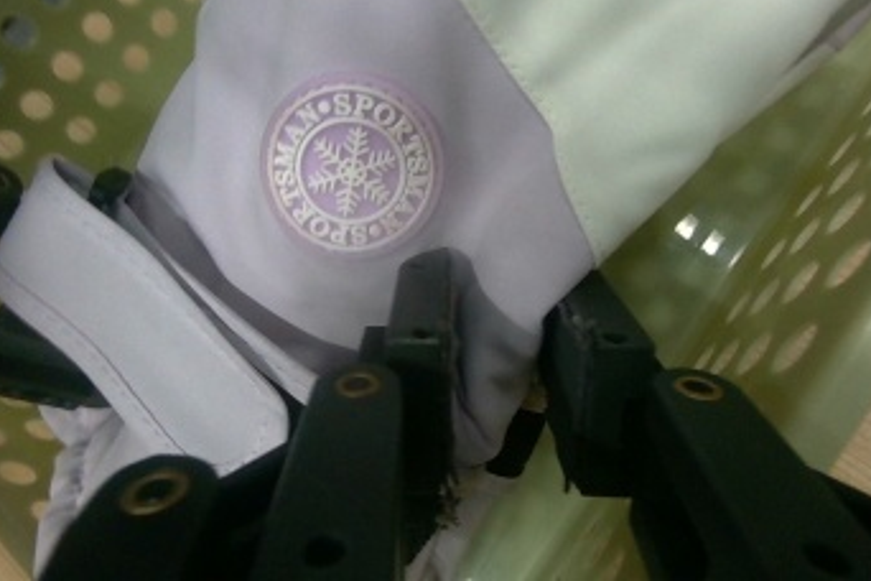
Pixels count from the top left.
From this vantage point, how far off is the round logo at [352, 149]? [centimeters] 8.9
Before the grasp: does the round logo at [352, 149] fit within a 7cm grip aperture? yes
